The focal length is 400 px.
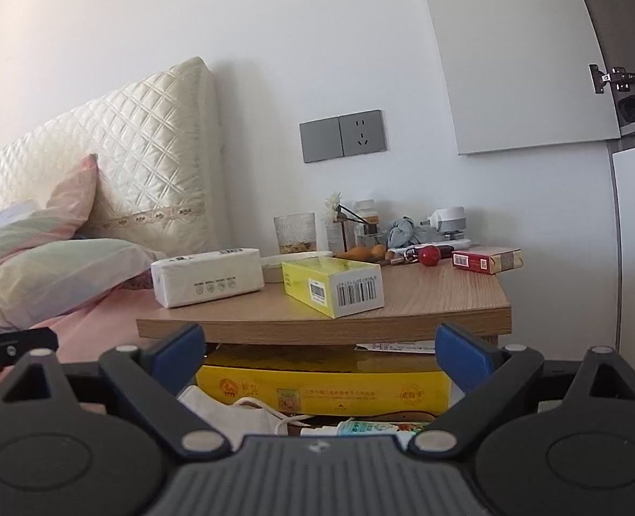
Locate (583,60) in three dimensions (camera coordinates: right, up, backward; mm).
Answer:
(532, 382, -587)

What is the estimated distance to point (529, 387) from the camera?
0.242ft

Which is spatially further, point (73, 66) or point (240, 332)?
point (73, 66)

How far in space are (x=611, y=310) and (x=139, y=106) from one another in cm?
112.5

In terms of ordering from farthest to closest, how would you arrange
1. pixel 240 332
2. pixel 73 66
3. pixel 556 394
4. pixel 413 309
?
pixel 73 66 > pixel 240 332 > pixel 413 309 > pixel 556 394

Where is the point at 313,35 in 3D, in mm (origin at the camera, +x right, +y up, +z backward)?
(-10, 486, -775)

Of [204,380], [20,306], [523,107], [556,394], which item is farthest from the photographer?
[523,107]

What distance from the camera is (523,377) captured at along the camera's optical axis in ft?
0.24

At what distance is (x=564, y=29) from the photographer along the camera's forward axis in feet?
1.93

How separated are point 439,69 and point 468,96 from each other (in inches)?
3.40

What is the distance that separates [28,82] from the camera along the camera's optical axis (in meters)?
1.08

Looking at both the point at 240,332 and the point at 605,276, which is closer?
the point at 240,332

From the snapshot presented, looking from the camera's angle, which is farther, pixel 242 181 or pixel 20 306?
pixel 242 181

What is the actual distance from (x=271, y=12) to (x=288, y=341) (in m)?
0.78

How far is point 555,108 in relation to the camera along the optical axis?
629 millimetres

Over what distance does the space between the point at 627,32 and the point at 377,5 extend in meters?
0.56

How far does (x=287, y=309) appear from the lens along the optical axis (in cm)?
40.8

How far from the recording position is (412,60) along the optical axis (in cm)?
72.3

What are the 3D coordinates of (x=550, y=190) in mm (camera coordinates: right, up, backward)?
(459, 127, -681)

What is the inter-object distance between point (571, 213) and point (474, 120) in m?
0.27

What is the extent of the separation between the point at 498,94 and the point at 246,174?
1.841ft

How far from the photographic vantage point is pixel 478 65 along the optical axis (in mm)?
664

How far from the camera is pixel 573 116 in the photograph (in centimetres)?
61.9
